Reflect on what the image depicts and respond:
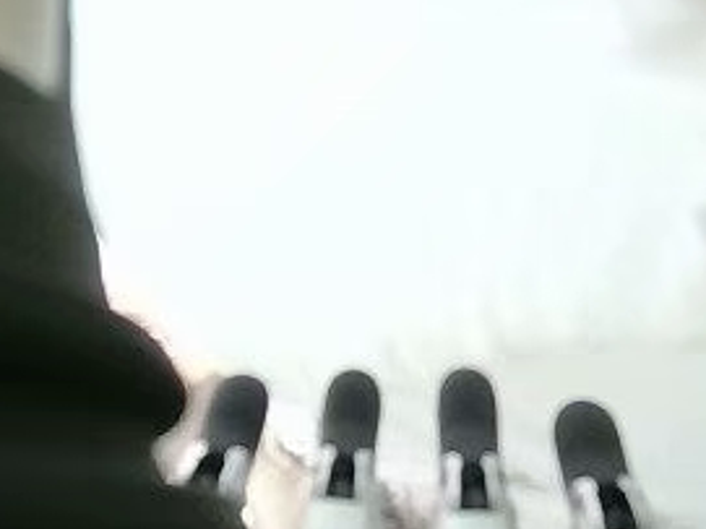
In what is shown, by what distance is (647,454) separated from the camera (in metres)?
0.520

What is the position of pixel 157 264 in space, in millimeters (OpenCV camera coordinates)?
(-180, 2, 705)

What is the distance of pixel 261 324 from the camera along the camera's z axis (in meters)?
0.665

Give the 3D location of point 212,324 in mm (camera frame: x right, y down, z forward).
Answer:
(-129, 56, 694)

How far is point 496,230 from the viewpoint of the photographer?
1.507 feet

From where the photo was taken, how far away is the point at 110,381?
66mm

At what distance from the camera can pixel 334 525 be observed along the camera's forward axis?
0.113m

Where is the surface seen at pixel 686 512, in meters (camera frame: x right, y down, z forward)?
(0.230, 0.173, 0.525)

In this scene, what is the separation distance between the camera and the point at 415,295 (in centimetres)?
56.2

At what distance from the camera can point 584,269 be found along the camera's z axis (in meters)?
0.455

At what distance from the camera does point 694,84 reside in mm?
328

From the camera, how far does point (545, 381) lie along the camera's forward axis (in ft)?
1.813
